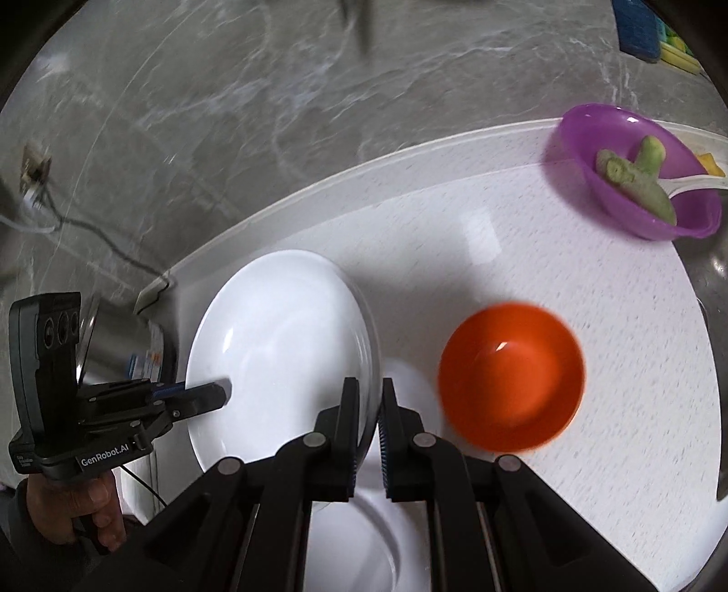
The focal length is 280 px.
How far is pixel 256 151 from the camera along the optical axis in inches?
11.32

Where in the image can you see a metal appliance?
(123, 346)

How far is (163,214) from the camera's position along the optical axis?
356mm

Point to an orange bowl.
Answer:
(512,378)

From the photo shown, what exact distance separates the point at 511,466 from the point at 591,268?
24.6 cm

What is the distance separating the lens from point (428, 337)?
0.846ft

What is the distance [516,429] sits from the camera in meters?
0.185

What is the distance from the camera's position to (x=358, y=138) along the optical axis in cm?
28.3

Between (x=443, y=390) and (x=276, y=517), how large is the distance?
0.513 feet

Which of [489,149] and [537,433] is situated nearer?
[537,433]

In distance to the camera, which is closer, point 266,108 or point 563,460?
point 563,460

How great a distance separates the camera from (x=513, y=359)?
0.682ft

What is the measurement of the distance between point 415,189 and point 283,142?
18.0 centimetres

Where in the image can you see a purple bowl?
[607, 130]

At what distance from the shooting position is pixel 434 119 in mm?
254

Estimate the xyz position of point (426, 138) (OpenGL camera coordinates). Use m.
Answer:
(0.076, 0.211, -0.280)

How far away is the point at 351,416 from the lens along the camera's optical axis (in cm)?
9.6

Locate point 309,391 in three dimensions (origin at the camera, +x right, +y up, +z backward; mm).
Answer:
(-34, -48, -165)

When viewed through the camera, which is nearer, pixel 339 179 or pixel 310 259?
pixel 310 259

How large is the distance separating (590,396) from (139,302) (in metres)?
0.903
